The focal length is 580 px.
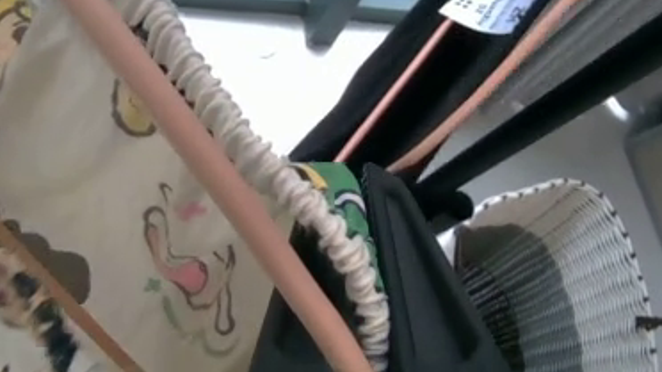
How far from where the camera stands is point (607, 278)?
3.258 ft

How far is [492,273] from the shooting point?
1184 mm

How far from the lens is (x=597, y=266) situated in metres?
1.010

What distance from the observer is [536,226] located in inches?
41.19

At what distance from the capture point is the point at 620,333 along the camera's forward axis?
96.1 cm

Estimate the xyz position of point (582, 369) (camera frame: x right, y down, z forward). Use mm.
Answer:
(443, 324, 1027)

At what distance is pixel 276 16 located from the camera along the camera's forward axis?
1.518 meters

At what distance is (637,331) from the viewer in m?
0.921

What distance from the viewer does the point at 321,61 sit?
149.7cm

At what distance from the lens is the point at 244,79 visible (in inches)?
55.86
